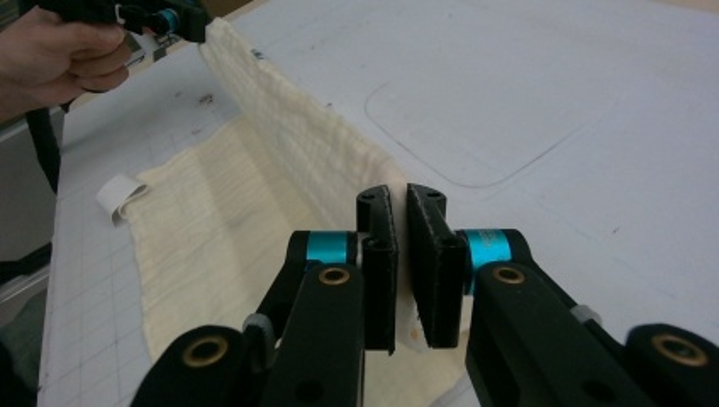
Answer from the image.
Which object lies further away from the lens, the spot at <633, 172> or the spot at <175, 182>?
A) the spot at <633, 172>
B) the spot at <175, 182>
B
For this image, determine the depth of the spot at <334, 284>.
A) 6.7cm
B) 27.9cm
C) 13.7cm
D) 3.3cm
A
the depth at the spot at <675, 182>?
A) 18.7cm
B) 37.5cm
A
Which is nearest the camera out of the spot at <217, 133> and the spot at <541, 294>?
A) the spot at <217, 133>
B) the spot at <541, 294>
B
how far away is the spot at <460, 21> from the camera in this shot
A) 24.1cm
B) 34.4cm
B
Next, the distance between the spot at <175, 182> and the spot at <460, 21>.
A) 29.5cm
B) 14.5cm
A
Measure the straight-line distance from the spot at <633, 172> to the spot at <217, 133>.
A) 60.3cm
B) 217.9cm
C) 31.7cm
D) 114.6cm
C
